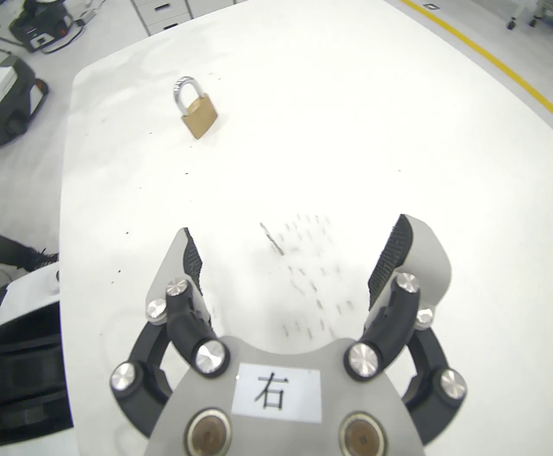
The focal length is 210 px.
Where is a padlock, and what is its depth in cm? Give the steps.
Location: (200, 114)
Edges: (181, 112), (209, 98)
Apparent size = sqrt((209 - 181)^2 + (112 - 98)^2) = 31 px
Real size: about 3.8 cm
Distance = focal length * real size / apparent size = 210 * 3.8 / 31 = 25.7 cm
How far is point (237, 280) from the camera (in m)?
0.18
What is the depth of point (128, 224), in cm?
22.8
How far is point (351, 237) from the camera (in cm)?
18.7
